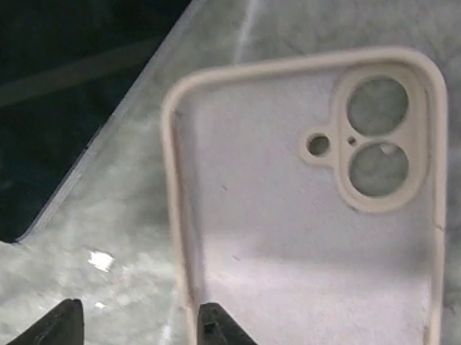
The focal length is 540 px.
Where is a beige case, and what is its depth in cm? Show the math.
Position in the image: (307, 188)
Opposite edges: (175, 241), (443, 215)
Size in pixels = √((443 - 175)² + (241 - 215)²) = 269 px
Actual size ≈ 8.1 cm
Depth = focal length · actual size / size in pixels = 540 · 8.1 / 269 = 16.3 cm
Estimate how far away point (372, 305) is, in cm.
17.3
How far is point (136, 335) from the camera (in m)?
0.196
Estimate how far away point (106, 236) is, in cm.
18.4
